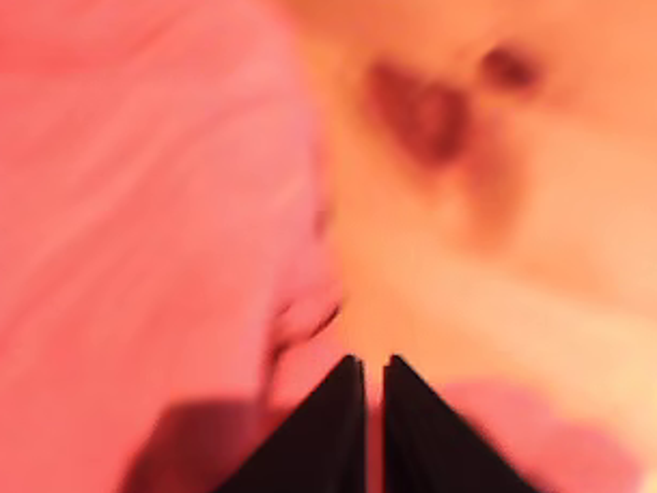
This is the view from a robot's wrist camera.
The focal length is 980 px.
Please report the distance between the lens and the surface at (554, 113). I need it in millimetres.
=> about 268 mm
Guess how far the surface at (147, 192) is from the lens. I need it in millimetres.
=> about 271 mm
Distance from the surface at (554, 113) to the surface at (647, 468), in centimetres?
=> about 9.6 cm
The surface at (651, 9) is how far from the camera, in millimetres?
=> about 274 mm
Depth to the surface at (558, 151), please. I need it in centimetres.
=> about 26.4 cm
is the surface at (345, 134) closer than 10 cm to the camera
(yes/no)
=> no
